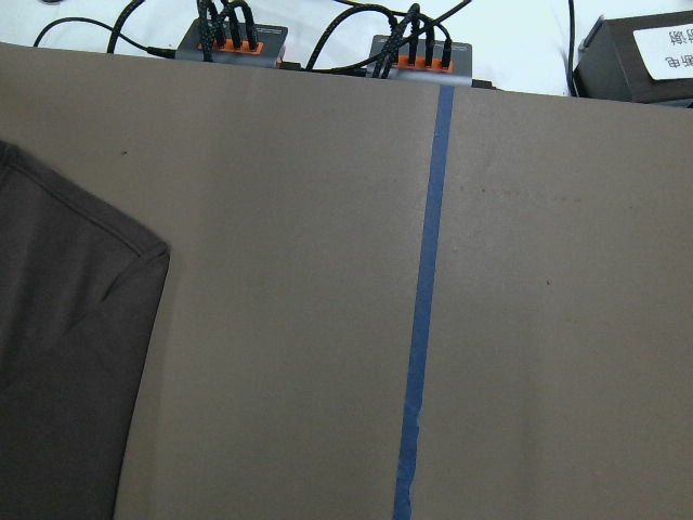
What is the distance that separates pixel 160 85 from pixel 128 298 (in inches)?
6.29

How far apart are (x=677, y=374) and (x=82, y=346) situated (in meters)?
0.360

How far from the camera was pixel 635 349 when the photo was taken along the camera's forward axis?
11.90 inches

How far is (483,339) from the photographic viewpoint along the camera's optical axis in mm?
306

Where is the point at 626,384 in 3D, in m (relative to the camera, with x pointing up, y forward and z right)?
(-0.075, 0.296, 0.165)

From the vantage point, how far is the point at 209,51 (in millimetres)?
414

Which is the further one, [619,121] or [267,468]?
[619,121]

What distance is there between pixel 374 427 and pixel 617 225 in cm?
20.3

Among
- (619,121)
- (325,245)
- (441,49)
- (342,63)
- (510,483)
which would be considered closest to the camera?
(510,483)

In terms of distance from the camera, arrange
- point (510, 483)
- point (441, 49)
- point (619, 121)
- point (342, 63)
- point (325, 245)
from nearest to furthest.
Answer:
point (510, 483) → point (325, 245) → point (619, 121) → point (441, 49) → point (342, 63)

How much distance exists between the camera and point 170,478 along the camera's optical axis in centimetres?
28.7

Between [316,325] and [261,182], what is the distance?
106 mm

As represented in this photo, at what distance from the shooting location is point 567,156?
34.1cm

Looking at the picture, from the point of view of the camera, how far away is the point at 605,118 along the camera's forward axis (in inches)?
13.73

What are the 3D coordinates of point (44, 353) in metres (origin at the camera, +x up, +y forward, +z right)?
(-0.059, 0.308, -0.187)

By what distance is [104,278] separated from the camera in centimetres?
32.0

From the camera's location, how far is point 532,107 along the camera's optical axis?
353 mm

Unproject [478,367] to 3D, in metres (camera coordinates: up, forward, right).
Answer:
(-0.066, 0.301, 0.078)

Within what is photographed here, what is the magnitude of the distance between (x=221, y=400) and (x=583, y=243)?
247 mm

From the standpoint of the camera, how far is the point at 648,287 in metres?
0.313

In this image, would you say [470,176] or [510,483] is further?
[470,176]

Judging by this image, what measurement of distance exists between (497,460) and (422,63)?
0.332m

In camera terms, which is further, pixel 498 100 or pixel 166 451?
pixel 498 100
